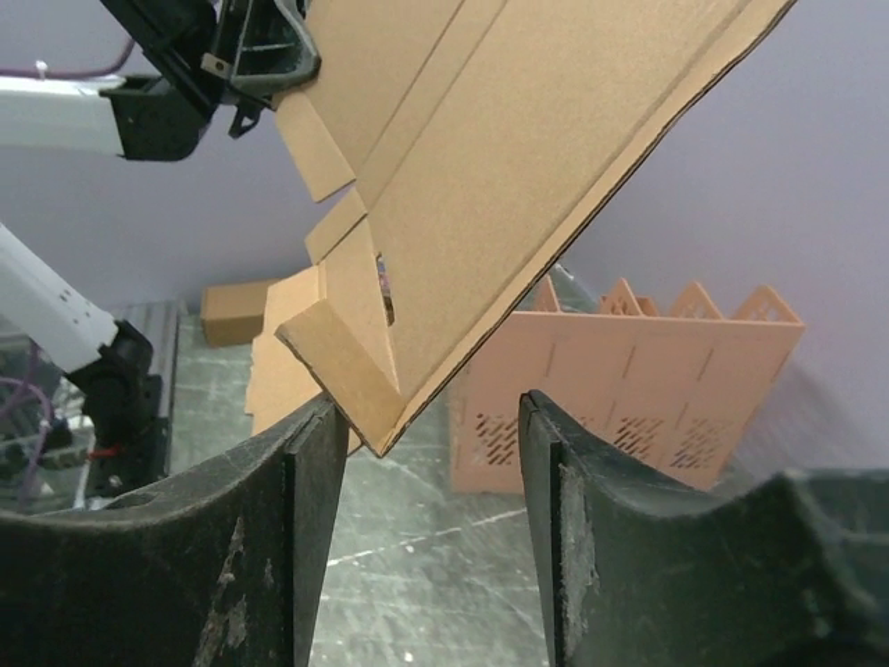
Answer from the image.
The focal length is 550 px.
Sideways adjustment for the cardboard at (486, 124), in cm? Answer in a sentence.
The horizontal offset in the image from the tool tip to the cardboard at (486, 124) is 1.5 centimeters right.
